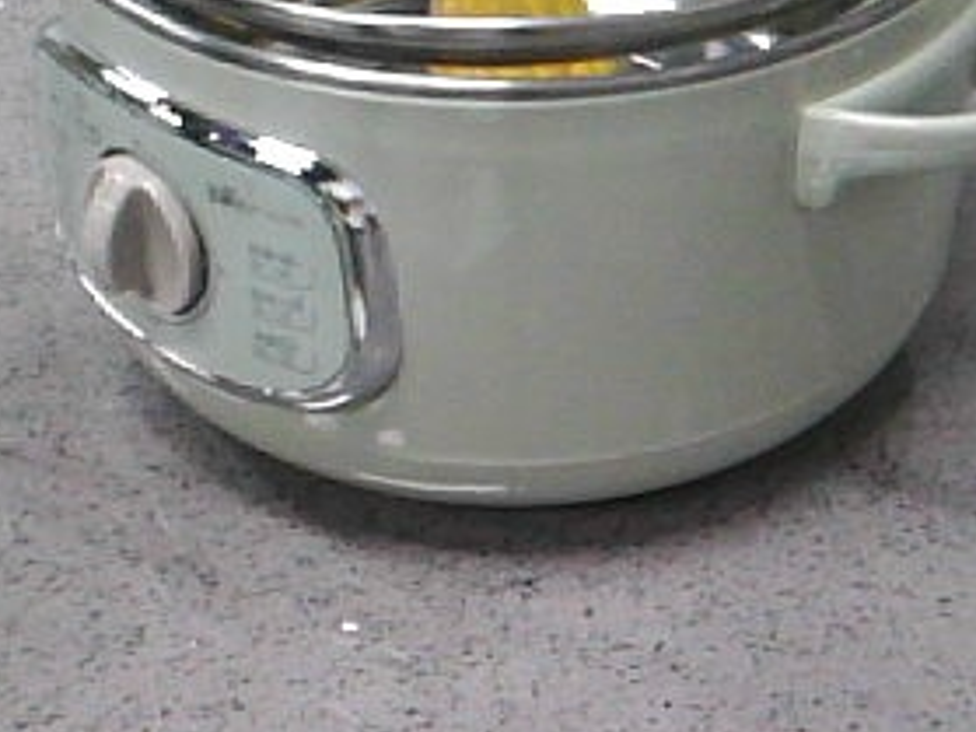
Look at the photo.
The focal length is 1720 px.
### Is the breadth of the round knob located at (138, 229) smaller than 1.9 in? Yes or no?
Yes

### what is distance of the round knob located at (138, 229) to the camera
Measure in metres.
Roughly 0.394 m

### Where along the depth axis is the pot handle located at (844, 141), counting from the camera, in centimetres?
Roughly 36.6 cm

